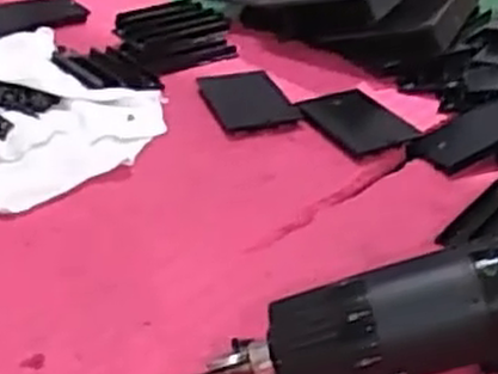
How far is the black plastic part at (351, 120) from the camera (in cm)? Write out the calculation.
Edge pixels: (297, 105), (419, 135)
Real size ≈ 5.8 cm
Size in the image = √((419 - 297)² + (135 - 105)²) = 126 px
Focal length ≈ 910 px
Depth = focal length × real size / size in the image = 910 × 5.8 / 126 = 41.9 cm
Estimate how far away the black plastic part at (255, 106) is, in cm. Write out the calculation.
Edge pixels: (197, 79), (301, 119)
Real size ≈ 5.3 cm
Size in the image = √((301 - 197)² + (119 - 79)²) = 111 px
Depth = focal length × real size / size in the image = 910 × 5.3 / 111 = 43.5 cm
